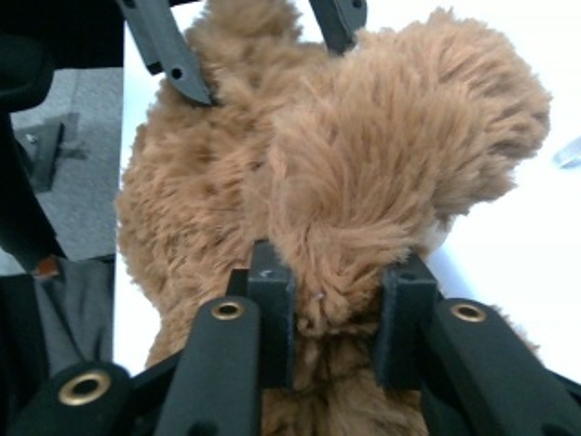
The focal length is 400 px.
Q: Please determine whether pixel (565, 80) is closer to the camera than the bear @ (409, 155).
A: no
